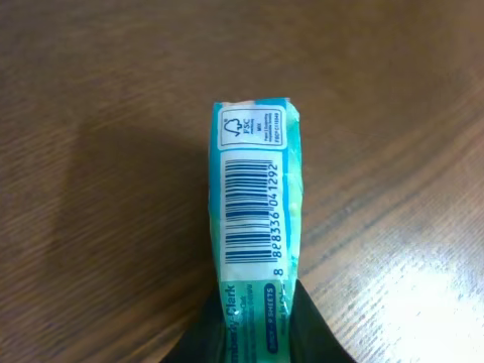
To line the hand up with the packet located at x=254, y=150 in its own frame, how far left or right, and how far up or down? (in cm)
left: 0.1cm / up: 4.2cm
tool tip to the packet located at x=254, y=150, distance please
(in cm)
4.3cm
